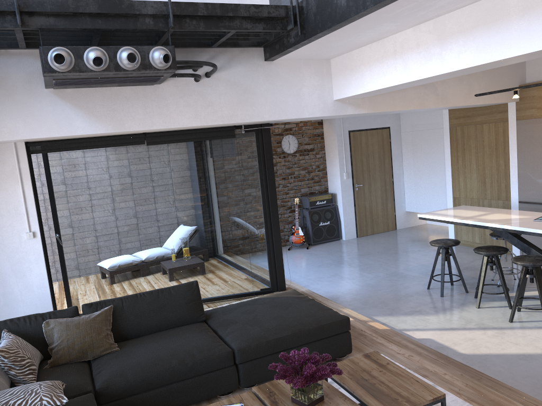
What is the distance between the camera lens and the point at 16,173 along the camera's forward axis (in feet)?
14.4

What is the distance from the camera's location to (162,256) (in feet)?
18.3

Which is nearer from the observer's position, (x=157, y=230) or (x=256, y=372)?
(x=256, y=372)

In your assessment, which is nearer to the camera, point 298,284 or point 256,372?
point 256,372

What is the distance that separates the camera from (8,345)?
10.1 ft

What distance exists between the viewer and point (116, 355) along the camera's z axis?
3.45 meters

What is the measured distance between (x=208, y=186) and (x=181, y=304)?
1924mm

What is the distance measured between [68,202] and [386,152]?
632cm

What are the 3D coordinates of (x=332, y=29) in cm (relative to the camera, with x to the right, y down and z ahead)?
(50, -146, 380)

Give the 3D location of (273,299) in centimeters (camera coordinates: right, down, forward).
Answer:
(3, 83, 434)

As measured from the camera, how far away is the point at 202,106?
4667 mm

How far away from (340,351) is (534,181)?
4.39 meters

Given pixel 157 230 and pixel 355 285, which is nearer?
pixel 157 230

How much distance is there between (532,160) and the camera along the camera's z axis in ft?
21.3

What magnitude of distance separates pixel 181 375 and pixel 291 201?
619 centimetres

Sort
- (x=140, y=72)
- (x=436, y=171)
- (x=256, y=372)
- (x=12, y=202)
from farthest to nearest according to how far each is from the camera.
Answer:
(x=436, y=171) → (x=12, y=202) → (x=140, y=72) → (x=256, y=372)

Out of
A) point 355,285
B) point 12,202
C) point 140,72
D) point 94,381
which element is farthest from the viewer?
point 355,285

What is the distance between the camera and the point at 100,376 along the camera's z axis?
3.18 meters

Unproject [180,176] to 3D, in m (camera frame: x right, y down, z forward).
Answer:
(-1.06, -0.39, 5.49)

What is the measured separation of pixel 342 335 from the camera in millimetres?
3801

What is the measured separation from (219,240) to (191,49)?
7.25ft

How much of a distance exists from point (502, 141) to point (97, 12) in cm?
578

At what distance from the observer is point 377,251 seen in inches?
318
